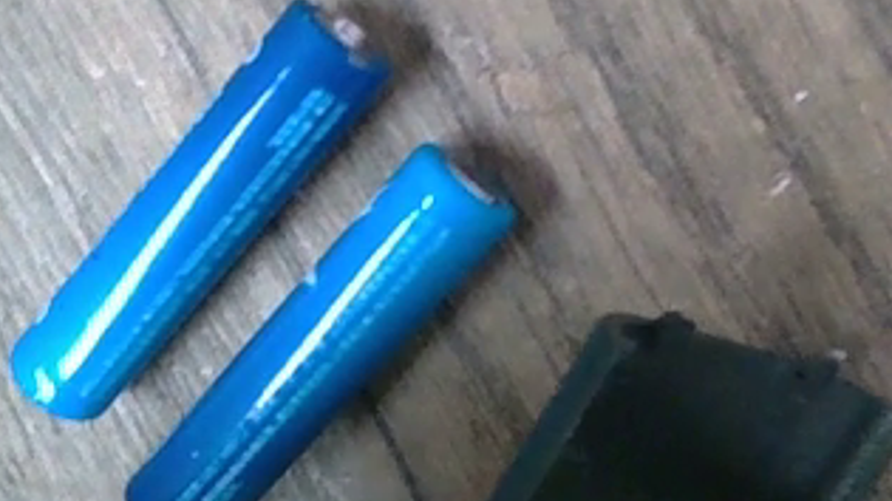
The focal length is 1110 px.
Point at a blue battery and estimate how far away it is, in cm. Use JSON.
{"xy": [312, 75], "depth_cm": 8.9}
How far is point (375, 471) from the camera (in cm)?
10.3
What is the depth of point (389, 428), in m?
0.102
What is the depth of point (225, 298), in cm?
10.3
